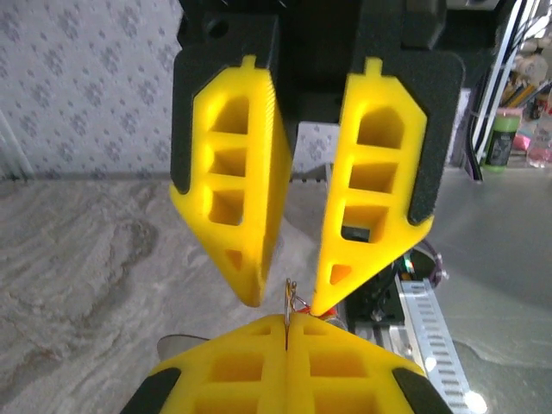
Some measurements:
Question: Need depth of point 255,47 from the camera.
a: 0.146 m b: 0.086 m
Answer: b

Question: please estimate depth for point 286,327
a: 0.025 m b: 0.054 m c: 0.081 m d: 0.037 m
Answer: c

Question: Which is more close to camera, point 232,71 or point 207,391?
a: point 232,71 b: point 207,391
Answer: b

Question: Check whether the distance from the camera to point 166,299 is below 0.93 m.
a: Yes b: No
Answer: a

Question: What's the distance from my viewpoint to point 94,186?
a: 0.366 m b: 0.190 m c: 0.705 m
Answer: c

